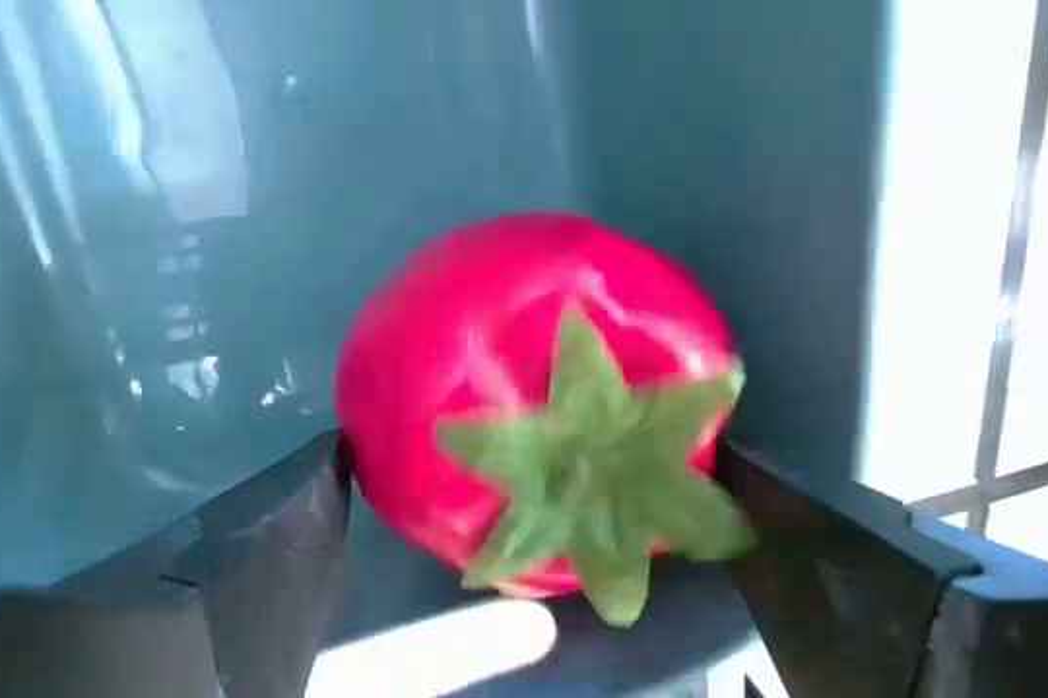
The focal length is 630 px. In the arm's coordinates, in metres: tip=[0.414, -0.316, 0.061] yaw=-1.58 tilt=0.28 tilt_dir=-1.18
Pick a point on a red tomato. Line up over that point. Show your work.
Red tomato: pixel (542, 379)
Where the gripper would land: (539, 456)
Error right in the picture ~ -0.005 m
Error up in the picture ~ 0.019 m
Picture right, in the arm's axes = (cos(yaw), sin(yaw)) = (cos(-1.58), sin(-1.58)) = (-0.009, -1.000)
Picture up, in the arm's axes = (-sin(yaw), cos(yaw)) = (1.000, -0.009)
Move = error right * picture right + error up * picture up = -0.005 * (-0.009, -1.000) + 0.019 * (1.000, -0.009) = (0.019, 0.005) m
Goal = tip + move = (0.414, -0.316) + (0.019, 0.005) = (0.433, -0.311) m
Length of the move = sqrt(0.019**2 + 0.005**2) = 0.01965 m
Lined up before moving (within 0.02 m)? 0.01965 < 0.02, so yes
